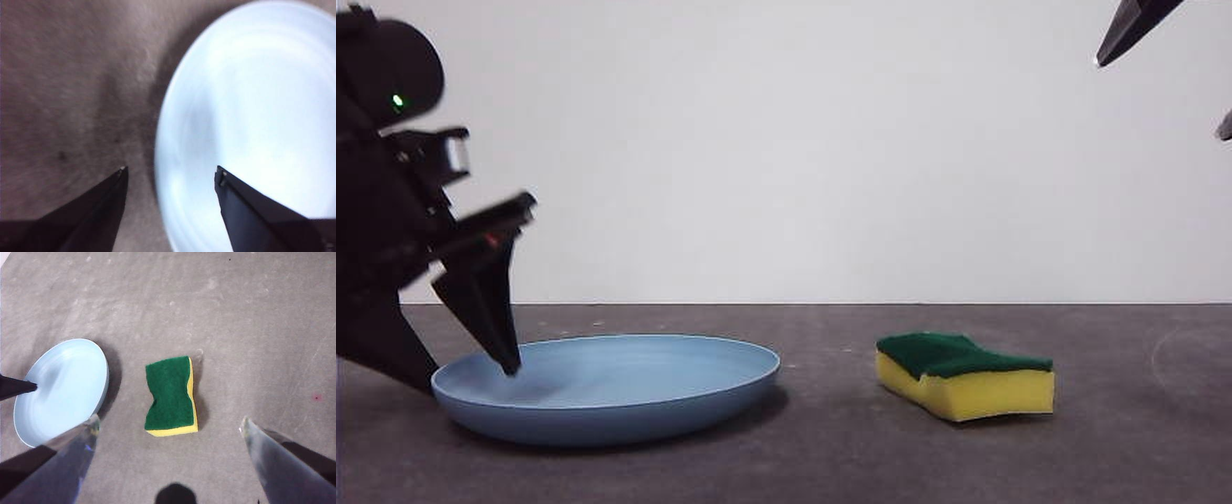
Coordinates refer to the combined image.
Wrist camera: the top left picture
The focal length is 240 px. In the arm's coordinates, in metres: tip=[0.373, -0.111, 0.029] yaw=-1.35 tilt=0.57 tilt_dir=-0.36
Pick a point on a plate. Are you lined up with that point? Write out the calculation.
Plate: pixel (251, 121)
Going straight down, the gripper lands at: (167, 173)
Gap right in the image: about 0.064 m
Gap up in the image: about 0.034 m
Image right, in the arm's axes = (cos(yaw), sin(yaw)) = (cos(-1.35), sin(-1.35)) = (0.219, -0.976)
Image up, in the arm's axes = (-sin(yaw), cos(yaw)) = (0.976, 0.219)
Move = gap right * image right + gap up * image up = 0.064 * (0.219, -0.976) + 0.034 * (0.976, 0.219) = (0.047, -0.055) m
New position = tip + move = (0.373, -0.111) + (0.047, -0.055) = (0.420, -0.166) m
Distance to move = sqrt(0.047^2 + (-0.055)^2) = 0.072 m
Lined up (within 0.02 m)? 0.072 >= 0.02, so no
